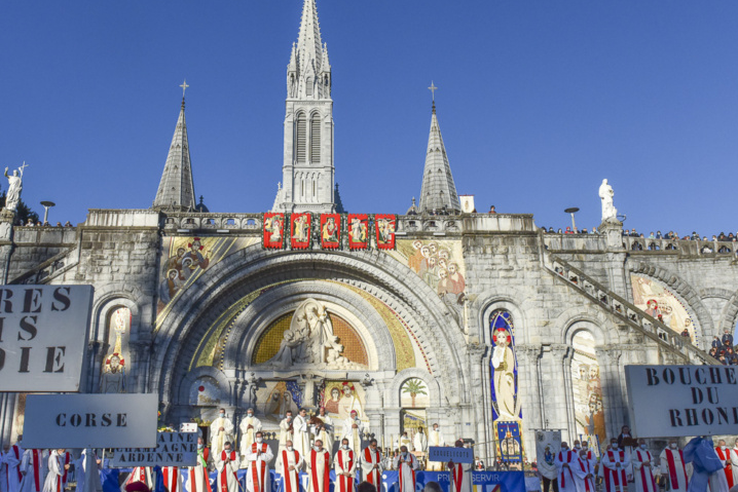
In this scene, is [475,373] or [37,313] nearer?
[37,313]

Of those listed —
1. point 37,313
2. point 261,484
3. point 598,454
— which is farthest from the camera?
point 598,454

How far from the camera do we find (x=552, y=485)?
57.6ft

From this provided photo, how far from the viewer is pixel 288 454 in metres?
15.1

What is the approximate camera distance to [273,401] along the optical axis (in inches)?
900

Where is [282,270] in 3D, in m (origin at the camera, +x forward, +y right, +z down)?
(23.54, -3.04, 0.86)

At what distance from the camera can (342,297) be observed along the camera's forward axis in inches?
936

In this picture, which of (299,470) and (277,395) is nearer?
(299,470)

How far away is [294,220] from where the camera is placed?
23356mm

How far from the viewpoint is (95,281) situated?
21.9 metres

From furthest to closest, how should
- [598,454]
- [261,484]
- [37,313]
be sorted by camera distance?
[598,454] → [261,484] → [37,313]

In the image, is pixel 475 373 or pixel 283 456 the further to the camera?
pixel 475 373

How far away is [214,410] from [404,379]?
20.9ft

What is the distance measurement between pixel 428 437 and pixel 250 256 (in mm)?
8364

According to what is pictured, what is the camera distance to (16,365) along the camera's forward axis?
612 centimetres

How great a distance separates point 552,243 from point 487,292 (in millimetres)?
3809

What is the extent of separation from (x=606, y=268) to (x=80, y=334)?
21344 millimetres

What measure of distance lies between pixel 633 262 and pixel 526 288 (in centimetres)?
462

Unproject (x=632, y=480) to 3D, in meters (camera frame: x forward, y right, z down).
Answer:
(16.14, 6.02, 5.38)

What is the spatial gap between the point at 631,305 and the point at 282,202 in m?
37.3

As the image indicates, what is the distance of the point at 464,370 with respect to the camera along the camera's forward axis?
2215 centimetres

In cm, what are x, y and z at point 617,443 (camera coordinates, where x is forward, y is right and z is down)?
(1760, 618, 495)

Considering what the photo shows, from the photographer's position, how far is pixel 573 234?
25362 millimetres
